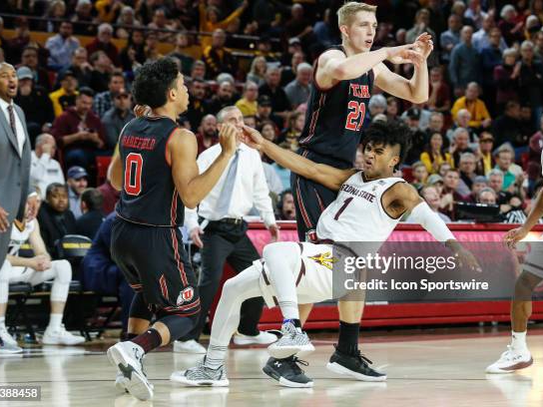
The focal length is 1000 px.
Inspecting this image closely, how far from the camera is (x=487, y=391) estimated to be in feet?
19.7

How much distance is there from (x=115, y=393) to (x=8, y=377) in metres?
1.24

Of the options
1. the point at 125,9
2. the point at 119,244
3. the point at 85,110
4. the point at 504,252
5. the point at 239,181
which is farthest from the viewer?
the point at 125,9

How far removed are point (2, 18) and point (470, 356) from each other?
1116 centimetres

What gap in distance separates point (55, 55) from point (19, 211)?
24.9 ft

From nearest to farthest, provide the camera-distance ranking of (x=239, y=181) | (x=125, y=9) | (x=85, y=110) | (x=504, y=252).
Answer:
(x=239, y=181) → (x=504, y=252) → (x=85, y=110) → (x=125, y=9)

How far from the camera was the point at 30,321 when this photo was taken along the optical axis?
34.7ft

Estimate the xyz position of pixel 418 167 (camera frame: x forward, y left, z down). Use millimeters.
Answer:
(13519, -1999, -495)

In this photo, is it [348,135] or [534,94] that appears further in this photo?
[534,94]

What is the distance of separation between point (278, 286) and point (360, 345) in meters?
3.84

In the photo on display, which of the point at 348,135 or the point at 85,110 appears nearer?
the point at 348,135

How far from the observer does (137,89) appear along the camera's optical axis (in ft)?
20.0

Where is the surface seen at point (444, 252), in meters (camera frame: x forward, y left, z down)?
(11.38, -1.98, 0.56)

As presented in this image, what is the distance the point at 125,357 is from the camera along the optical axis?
18.2 feet

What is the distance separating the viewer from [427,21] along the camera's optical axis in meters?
19.0

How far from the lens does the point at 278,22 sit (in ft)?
66.9

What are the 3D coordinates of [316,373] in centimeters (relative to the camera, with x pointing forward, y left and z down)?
(713, -33, 122)

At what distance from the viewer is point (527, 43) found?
58.0 ft

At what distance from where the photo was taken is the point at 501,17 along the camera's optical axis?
2043 centimetres

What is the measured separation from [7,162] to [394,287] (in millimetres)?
4640

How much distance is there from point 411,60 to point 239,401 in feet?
8.01

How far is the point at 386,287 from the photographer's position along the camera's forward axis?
11039 mm
